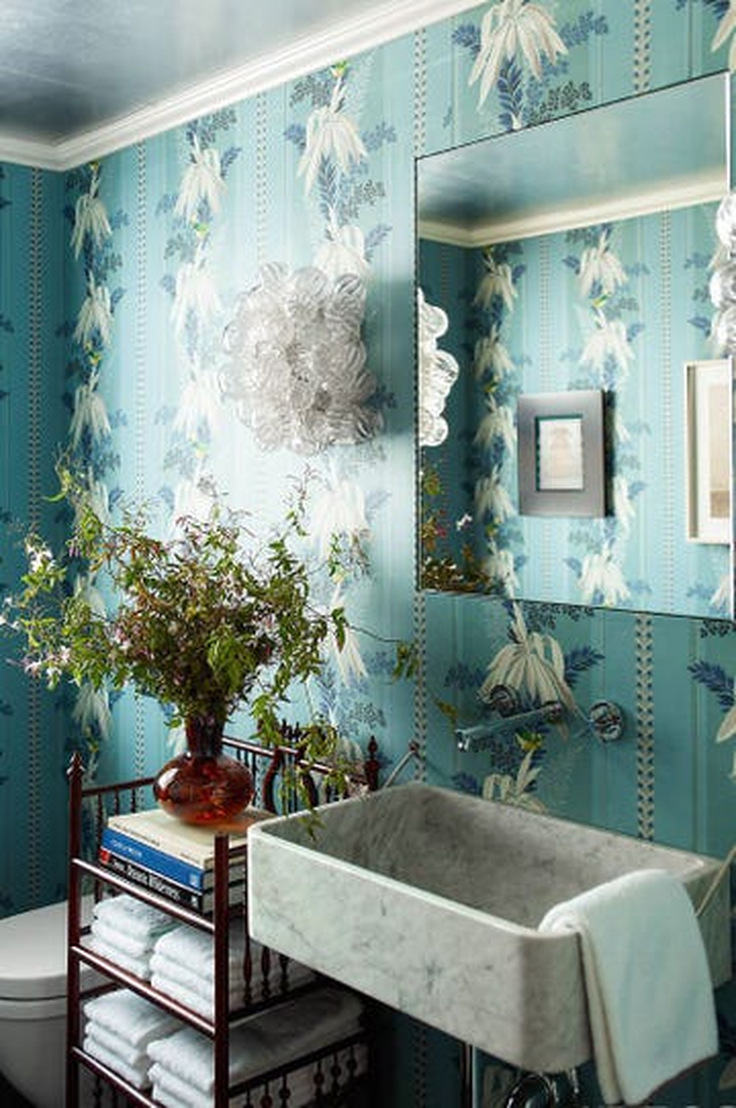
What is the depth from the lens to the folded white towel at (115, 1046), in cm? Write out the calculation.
Opposite edges: (84, 1029), (145, 1061)
Physical span across the view ≈ 14.1 cm
Apparent span = √((145 − 84)² + (1061 − 1029)²) = 69 px
Focal length ≈ 1160 px
Distance from the camera = focal length × physical span ÷ apparent span = 1160 × 14.1 ÷ 69 = 237.0 cm
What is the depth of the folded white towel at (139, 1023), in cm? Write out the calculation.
Opposite edges: (87, 1002), (173, 1032)
Physical span across the view ≈ 18.6 cm
Apparent span = √((173 − 87)² + (1032 − 1002)²) = 91 px
Distance from the camera = focal length × physical span ÷ apparent span = 1160 × 18.6 ÷ 91 = 237.1 cm
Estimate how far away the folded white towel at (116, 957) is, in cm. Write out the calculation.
Opposite edges: (84, 940), (148, 969)
Physical span across the view ≈ 14.4 cm
Apparent span = √((148 − 84)² + (969 − 940)²) = 70 px
Distance from the camera = focal length × physical span ÷ apparent span = 1160 × 14.4 ÷ 70 = 238.6 cm
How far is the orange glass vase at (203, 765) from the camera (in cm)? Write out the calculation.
Opposite edges: (203, 718), (203, 827)
Physical span across the view ≈ 21.5 cm
Apparent span = 827 − 718 = 109 px
Distance from the camera = focal length × physical span ÷ apparent span = 1160 × 21.5 ÷ 109 = 228.8 cm
